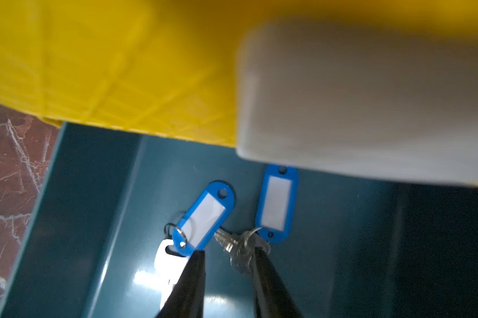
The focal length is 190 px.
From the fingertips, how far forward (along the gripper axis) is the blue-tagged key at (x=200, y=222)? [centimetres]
approx. 3.0 centimetres
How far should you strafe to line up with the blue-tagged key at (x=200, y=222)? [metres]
0.018 metres to the left
